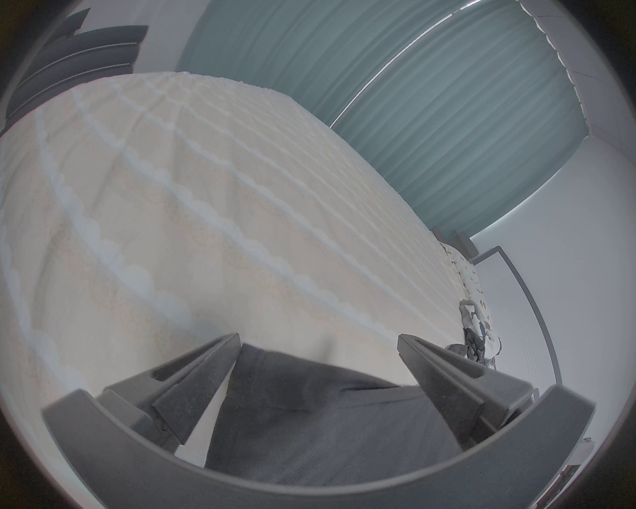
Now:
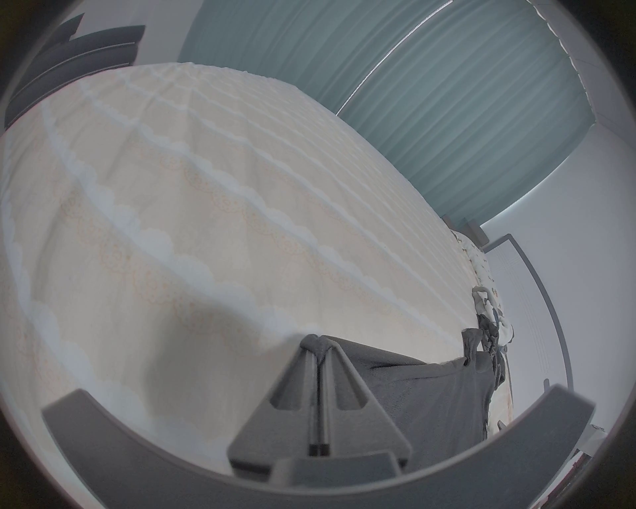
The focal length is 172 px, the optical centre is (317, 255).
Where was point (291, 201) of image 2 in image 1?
[269, 230]
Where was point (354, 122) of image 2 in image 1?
[348, 134]
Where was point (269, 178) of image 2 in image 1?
[249, 206]
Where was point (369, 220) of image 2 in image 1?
[351, 243]
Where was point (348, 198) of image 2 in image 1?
[330, 221]
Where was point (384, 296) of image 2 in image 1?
[360, 322]
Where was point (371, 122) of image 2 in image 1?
[365, 134]
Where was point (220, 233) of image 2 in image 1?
[198, 268]
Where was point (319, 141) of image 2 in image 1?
[307, 159]
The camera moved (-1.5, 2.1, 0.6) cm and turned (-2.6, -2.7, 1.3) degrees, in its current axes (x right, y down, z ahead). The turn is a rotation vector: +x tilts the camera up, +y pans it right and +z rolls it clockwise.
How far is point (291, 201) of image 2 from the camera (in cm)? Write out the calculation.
Match in image 1: (269, 230)
Lens distortion: small
With the camera's turn undone = (269, 230) rotated by (2.6, 2.7, -1.3) degrees = (277, 223)
Shift in y = 223 - 201 = 22 px
Pixels from centre = 223 - 255 = -32 px
Depth = (focal length · move down - pixels from centre · move ahead) / shift = (172 · 2.1 - (-32) · 0.6) / 22 = (361.2 - (-19.2)) / 22 = 380.4 / 22 = 17.3 cm
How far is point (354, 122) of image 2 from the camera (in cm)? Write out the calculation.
Match in image 1: (348, 134)
Lens distortion: too large to triangulate
Depth ≈ 105.6 cm
